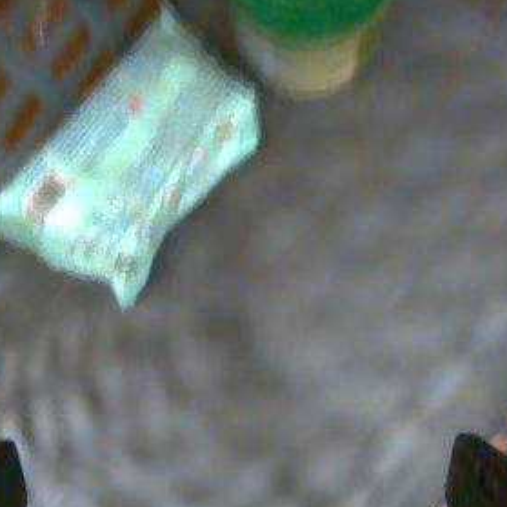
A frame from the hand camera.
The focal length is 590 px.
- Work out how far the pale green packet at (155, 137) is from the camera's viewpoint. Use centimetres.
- 25.3 centimetres
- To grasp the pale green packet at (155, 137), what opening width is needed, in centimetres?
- 6.5 centimetres
